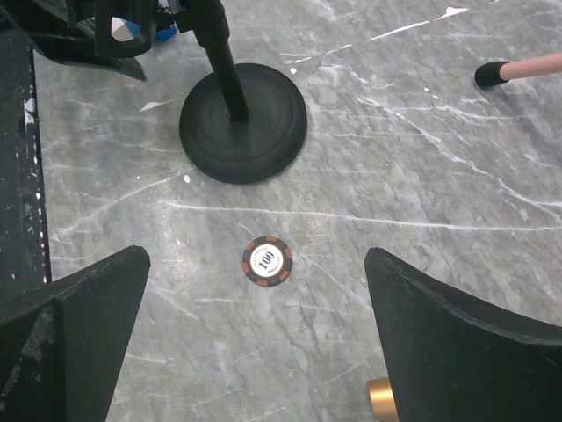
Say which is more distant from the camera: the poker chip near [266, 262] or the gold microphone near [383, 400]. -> The poker chip.
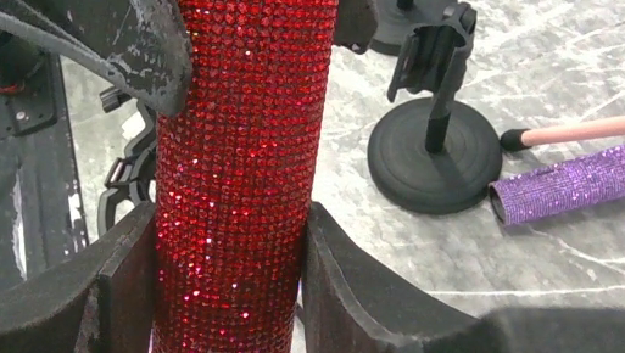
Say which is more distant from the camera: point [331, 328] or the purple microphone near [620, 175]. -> The purple microphone near [620, 175].
